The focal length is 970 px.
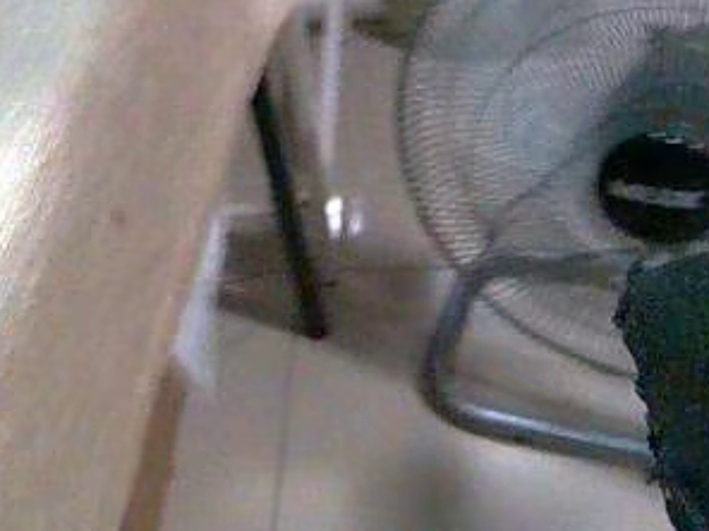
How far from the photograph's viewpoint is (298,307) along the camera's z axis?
1026 millimetres

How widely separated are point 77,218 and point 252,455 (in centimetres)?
74.4

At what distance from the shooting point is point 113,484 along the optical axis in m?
0.247

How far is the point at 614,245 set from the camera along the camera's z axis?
771mm

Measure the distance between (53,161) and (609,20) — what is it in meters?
0.613

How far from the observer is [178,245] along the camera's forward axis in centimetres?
30.9

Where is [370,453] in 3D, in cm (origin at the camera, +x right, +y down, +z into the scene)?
(1.3, 17.7, 94.1)

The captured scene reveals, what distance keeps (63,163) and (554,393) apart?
781 millimetres

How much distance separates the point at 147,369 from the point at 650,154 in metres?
0.536

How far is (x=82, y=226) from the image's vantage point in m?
0.243

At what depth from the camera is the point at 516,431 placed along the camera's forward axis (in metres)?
0.924

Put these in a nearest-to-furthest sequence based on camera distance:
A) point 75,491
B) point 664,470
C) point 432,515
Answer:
point 664,470
point 75,491
point 432,515

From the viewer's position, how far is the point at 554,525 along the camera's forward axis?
87.5cm

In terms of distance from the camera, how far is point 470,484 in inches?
35.79

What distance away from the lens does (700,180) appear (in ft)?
2.344

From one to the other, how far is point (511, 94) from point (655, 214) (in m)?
0.150

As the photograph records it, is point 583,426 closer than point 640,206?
No

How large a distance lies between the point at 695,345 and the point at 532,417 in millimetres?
866

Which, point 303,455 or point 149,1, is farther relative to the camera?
point 303,455

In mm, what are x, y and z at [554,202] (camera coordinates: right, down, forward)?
(154, -51, 778)

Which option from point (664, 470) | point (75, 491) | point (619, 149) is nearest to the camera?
point (664, 470)

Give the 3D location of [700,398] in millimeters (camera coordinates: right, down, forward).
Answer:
(30, 12, 90)
